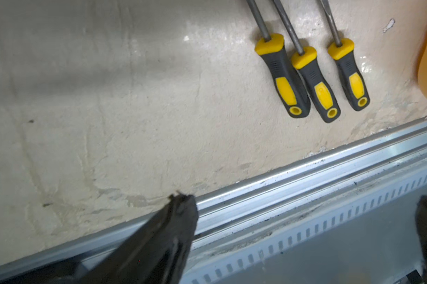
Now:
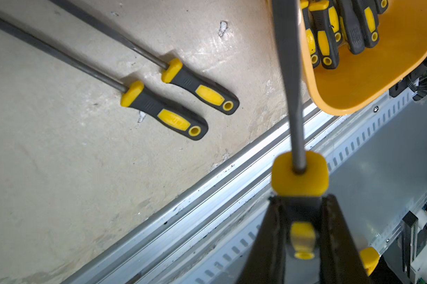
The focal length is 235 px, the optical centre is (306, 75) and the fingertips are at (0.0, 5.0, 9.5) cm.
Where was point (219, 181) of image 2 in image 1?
[305, 171]
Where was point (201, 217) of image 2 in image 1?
[275, 199]
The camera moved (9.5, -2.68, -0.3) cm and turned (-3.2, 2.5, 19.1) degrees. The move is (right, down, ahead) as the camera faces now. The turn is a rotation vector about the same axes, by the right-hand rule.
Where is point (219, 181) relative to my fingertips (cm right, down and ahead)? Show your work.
In image 1: (305, 171)
Lens distortion: small
Without the rotation = (305, 171) rotated by (3.2, -2.5, -19.1) degrees = (324, 153)
Disparity in x = 324 - 219 = 105 px
Pixels from centre = 324 - 306 = 18 px
Depth = (focal length * move right - pixels from centre * move ahead) / disparity = (235 * 9.5 - 18 * (-0.3)) / 105 = (2232.5 - (-5.4)) / 105 = 2237.9 / 105 = 21.3 cm
Right of the camera: about -7.9 cm
Down from the camera: about 9.1 cm
From the fingertips = (right, down, depth) - fingertips = (-7.9, 9.1, 21.3) - (0.0, 5.0, 9.5) = (-7.9, 4.1, 11.8) cm
Is that point where the fingertips would close? no
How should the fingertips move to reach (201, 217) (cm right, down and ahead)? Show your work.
In image 1: (275, 199)
Lens distortion: small
Without the rotation = (275, 199) rotated by (3.2, -2.5, -19.1) degrees = (305, 188)
Disparity in x = 305 - 201 = 104 px
Pixels from centre = 305 - 306 = -1 px
Depth = (focal length * move right - pixels from centre * move ahead) / disparity = (235 * 9.5 - (-1) * (-0.3)) / 104 = (2232.5 - 0.3) / 104 = 2232.2 / 104 = 21.5 cm
Right of the camera: about -9.6 cm
Down from the camera: about 12.3 cm
From the fingertips = (right, down, depth) - fingertips = (-9.6, 12.3, 21.5) - (0.0, 5.0, 9.5) = (-9.6, 7.3, 12.0) cm
Is that point where the fingertips would close? no
